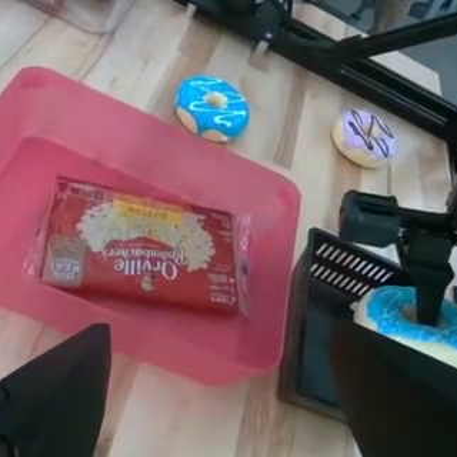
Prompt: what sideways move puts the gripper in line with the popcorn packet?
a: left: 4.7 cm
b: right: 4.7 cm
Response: a

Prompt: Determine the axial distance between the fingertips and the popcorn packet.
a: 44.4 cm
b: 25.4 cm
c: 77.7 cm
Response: b

